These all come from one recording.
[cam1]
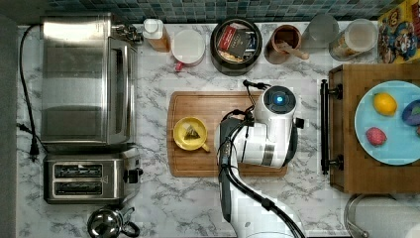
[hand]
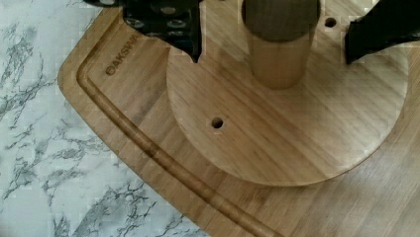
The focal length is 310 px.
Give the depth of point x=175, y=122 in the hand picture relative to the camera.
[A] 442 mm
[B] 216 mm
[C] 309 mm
B

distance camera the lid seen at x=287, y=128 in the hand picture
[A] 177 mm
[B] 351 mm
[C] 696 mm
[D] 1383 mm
A

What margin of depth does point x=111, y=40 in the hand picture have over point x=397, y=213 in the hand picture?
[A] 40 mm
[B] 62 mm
B

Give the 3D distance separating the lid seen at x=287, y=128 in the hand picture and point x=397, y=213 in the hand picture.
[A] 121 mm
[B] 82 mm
B

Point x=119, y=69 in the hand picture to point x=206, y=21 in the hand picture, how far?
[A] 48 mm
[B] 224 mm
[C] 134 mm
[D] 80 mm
D

